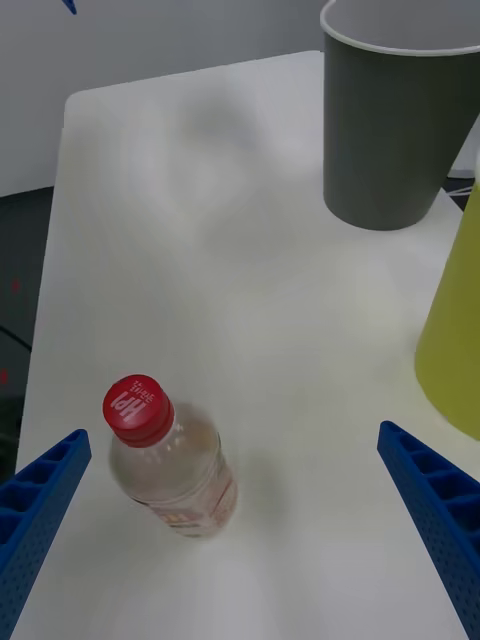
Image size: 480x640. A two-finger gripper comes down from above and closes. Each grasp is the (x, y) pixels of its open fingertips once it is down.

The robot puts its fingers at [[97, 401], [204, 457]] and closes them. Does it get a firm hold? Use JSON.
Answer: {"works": true}

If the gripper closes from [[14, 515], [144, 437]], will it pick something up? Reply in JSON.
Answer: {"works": false, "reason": "finger_hits_object"}

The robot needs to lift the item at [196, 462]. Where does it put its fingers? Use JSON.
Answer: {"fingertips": [[86, 480], [216, 395]]}

